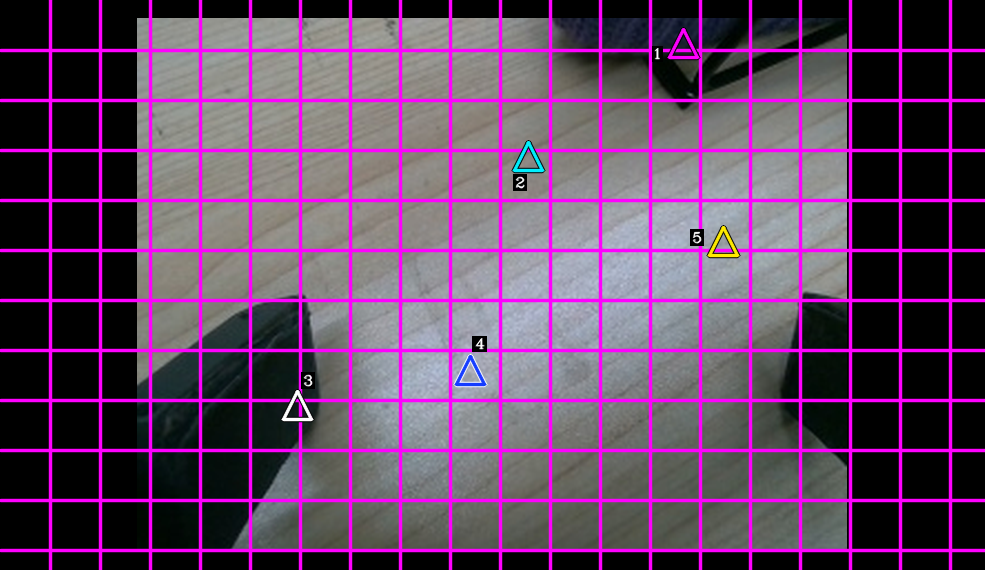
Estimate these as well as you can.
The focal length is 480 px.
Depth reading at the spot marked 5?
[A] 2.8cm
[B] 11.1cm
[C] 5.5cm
B
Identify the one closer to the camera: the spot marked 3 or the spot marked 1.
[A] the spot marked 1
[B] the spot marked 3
B
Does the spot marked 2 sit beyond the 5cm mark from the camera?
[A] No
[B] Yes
B
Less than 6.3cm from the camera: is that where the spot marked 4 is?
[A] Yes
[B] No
B
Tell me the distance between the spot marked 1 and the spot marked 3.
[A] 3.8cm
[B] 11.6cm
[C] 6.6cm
B
